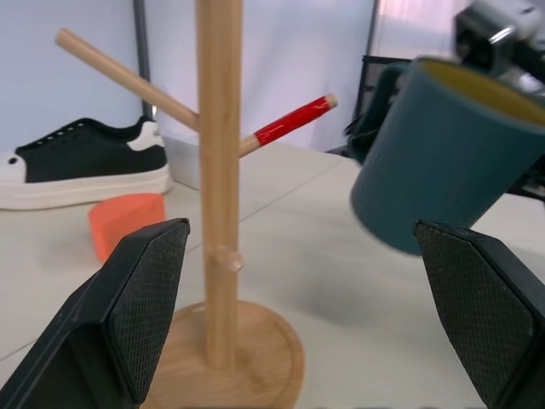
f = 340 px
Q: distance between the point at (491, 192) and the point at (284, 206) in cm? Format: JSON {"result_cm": 34.4}
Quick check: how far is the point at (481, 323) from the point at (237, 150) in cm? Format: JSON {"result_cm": 13.4}
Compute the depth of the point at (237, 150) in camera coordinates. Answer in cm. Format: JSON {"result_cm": 17.6}
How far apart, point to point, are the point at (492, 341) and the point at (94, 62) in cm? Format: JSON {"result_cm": 17.7}
